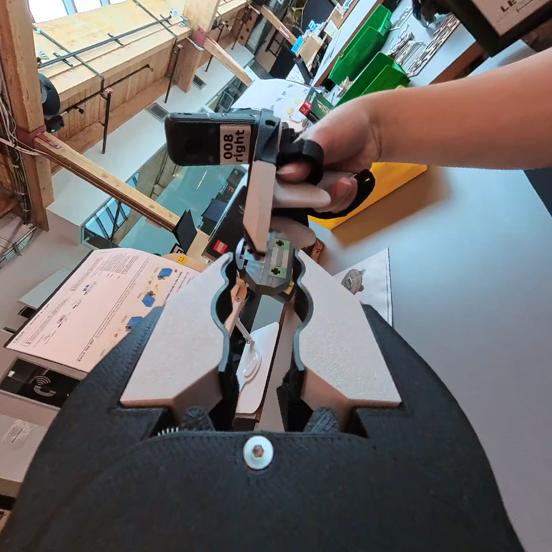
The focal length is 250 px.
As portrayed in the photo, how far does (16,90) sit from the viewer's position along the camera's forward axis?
2.226 metres

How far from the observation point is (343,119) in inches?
8.86

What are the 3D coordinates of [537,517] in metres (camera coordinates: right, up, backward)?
(0.193, -0.179, -0.194)

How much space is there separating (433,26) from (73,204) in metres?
4.744

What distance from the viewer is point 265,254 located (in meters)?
0.146

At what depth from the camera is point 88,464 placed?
5.0 cm

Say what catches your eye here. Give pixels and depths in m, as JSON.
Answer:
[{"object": "small grey lego assembly", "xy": [273, 265], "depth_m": 0.143}, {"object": "printed sheet", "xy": [105, 304], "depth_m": 0.524}, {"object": "black box", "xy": [226, 236], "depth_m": 0.570}]

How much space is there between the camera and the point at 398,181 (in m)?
0.536

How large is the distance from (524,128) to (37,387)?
474.2cm

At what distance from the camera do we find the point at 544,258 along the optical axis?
0.277 meters

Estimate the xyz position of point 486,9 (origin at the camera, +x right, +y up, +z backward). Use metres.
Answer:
(0.359, 0.455, -0.451)

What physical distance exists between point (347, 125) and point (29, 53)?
3.375 m

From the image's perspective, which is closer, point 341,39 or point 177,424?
point 177,424

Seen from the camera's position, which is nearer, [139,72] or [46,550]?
[46,550]

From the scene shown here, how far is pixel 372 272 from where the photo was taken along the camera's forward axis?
0.477 m

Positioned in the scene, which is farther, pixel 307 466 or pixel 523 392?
pixel 523 392

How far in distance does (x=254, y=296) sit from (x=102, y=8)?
19.178 ft

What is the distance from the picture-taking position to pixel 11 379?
10.111ft
